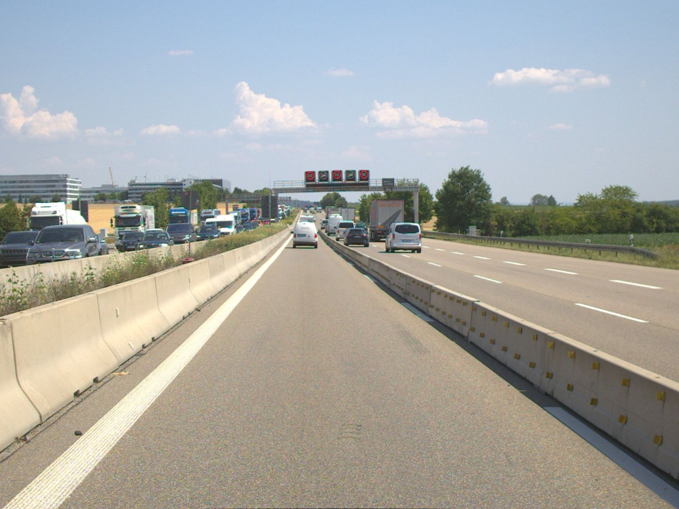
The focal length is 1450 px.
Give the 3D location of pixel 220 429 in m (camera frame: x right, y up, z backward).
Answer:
(-0.90, -1.32, -11.00)

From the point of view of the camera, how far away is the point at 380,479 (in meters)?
8.85

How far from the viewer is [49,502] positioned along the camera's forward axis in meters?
8.06

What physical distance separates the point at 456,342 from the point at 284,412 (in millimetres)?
7914

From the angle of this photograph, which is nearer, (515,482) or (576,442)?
(515,482)

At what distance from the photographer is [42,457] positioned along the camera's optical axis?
378 inches

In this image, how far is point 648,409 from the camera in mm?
9993

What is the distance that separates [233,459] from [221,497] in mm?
1261

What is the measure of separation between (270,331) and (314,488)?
12952mm

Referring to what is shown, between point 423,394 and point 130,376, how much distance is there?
3.18 m

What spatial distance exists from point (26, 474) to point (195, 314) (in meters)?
15.0

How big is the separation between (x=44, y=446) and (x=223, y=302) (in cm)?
1914

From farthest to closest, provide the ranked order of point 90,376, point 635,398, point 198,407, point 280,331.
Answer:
point 280,331
point 90,376
point 198,407
point 635,398

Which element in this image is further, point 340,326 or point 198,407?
point 340,326

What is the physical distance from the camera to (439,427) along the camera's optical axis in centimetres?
1116

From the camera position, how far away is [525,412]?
12347 mm

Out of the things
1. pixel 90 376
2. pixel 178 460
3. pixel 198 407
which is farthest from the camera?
pixel 90 376

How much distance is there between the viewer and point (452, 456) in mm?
9797

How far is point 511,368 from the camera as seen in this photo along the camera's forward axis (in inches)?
633

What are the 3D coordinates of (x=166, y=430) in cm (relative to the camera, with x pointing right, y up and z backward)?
(-129, -131, -1087)

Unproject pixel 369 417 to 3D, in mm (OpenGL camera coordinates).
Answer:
(241, -1313, -11804)

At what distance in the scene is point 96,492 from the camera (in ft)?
27.5

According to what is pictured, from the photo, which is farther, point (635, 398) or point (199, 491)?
point (635, 398)
